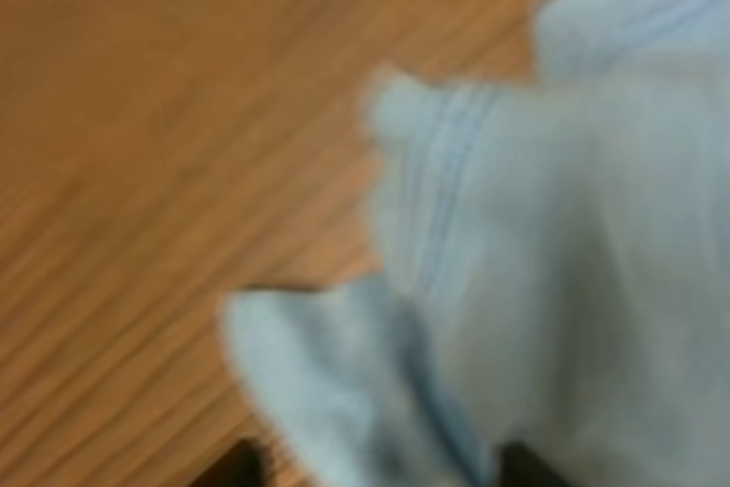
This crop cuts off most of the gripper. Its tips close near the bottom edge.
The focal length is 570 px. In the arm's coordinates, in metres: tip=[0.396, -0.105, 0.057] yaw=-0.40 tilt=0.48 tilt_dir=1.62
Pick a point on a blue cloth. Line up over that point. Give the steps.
Blue cloth: pixel (651, 305)
Where the gripper would land: (430, 386)
Gap right in the picture ≈ 0.056 m
Gap up in the picture ≈ 0.024 m
Picture right, in the arm's axes = (cos(yaw), sin(yaw)) = (cos(-0.40), sin(-0.40)) = (0.921, -0.389)
Picture up, in the arm's axes = (-sin(yaw), cos(yaw)) = (0.389, 0.921)
Move = gap right × picture right + gap up × picture up = 0.056 × (0.921, -0.389) + 0.024 × (0.389, 0.921) = (0.061, 0.000) m
Goal = tip + move = (0.396, -0.105) + (0.061, 0.000) = (0.457, -0.105) m
Distance to move = √(0.061² + 0.000²) = 0.061 m
Lined up before moving (within 0.02 m)? 0.061 ≥ 0.02, so no
